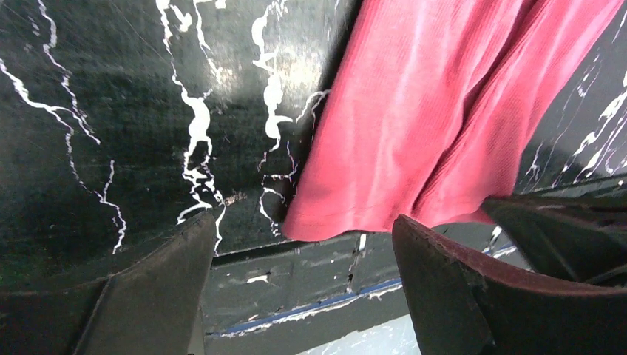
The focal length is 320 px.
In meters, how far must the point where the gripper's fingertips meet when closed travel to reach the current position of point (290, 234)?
0.036

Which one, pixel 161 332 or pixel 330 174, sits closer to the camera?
pixel 161 332

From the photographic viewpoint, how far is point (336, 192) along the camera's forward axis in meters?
0.178

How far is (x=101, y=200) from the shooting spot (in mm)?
135

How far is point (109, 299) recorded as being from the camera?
71 millimetres

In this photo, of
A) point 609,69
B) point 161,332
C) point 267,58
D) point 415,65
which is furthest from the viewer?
point 609,69

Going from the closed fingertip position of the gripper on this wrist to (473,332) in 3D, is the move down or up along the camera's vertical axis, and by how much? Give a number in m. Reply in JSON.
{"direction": "down", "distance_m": 0.020}

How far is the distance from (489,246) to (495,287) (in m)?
0.289

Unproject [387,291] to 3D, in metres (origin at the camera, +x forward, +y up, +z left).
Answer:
(0.275, -0.095, -0.069)

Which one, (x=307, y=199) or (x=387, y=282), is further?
(x=387, y=282)

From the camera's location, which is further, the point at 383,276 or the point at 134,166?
the point at 383,276

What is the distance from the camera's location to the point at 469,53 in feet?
0.532

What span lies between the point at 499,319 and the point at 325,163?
0.362ft

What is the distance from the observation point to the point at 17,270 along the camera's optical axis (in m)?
0.135

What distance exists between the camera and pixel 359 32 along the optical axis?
0.136 m

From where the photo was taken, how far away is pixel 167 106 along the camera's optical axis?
0.127 meters

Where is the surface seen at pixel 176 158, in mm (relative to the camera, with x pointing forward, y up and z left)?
(139, 10, 57)

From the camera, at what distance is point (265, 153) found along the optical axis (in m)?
0.156

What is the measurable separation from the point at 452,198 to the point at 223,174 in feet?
0.528

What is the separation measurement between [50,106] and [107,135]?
1.9cm

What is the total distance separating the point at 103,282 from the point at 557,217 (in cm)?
25.3

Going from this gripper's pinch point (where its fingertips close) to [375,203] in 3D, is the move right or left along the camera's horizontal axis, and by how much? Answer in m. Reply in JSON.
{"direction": "right", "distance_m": 0.044}

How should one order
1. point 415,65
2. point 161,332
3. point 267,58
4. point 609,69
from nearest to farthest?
point 161,332 < point 267,58 < point 415,65 < point 609,69

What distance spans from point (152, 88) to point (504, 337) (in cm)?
13.3

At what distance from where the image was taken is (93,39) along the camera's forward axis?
0.106 metres

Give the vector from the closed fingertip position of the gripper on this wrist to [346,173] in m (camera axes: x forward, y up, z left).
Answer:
(0.025, 0.022, -0.023)

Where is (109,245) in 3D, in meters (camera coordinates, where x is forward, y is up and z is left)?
(0.147, -0.030, 0.092)
